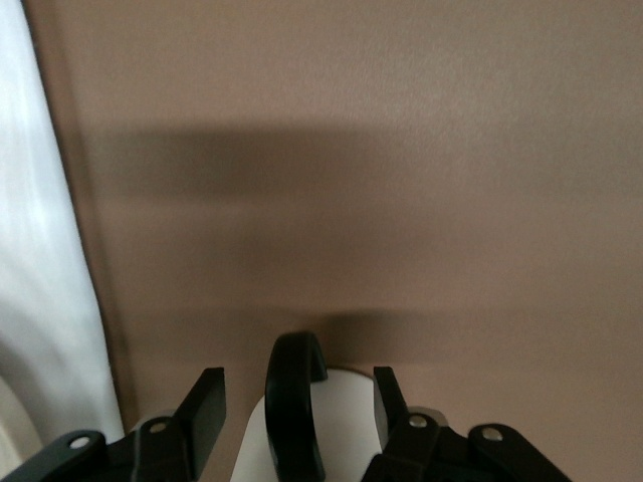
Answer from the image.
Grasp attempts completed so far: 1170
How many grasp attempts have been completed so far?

1170 grasp attempts

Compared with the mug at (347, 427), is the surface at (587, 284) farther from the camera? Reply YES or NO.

YES.

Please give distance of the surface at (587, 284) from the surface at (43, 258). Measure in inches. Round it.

10 inches.

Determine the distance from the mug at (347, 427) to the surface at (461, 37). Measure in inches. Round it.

6 inches.

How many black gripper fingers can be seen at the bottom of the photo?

Two fingers

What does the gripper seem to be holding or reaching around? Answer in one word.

Mug

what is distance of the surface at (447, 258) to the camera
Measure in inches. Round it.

7 inches.

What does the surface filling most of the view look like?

It is a plain, smooth brown surface with soft shadows across it.

